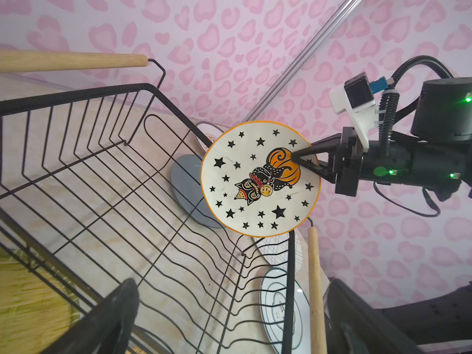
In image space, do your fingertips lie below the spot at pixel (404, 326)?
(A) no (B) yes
(A)
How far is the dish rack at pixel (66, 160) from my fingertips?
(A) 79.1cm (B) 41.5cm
(B)
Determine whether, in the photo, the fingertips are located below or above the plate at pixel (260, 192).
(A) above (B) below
(B)
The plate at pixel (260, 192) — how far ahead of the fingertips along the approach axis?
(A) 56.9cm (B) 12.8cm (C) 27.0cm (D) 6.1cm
(C)
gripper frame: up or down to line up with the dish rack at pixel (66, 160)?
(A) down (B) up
(A)
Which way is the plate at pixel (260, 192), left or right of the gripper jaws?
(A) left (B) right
(B)
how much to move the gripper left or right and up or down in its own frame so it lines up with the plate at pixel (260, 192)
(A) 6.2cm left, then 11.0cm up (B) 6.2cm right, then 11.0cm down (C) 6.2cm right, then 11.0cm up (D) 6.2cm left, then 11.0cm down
(B)
